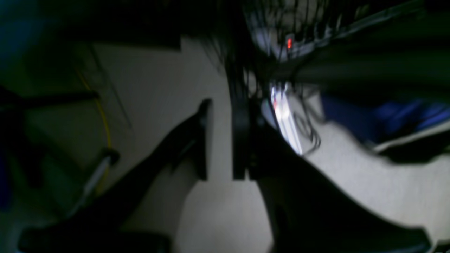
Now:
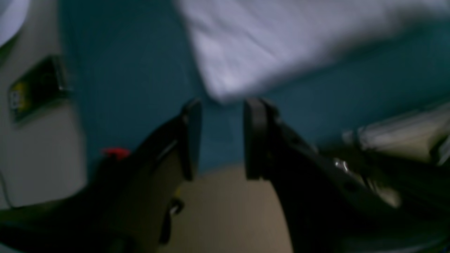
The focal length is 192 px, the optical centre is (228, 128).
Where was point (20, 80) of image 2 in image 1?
out of view
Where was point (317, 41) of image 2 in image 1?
out of view
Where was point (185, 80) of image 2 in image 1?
out of view
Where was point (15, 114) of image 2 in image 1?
out of view
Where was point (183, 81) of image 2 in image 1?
out of view
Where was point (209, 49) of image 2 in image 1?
out of view
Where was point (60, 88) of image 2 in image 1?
out of view
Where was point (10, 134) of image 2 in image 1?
out of view
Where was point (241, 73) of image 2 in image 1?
out of view
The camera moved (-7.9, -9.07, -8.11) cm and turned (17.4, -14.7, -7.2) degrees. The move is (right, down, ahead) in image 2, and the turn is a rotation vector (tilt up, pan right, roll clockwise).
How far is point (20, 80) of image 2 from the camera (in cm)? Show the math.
Same point in image 1: out of view, so can't triangulate
Depth ≈ 31.8 cm
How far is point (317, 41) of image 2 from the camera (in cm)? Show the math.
Same point in image 1: out of view, so can't triangulate
Depth ≈ 17.8 cm
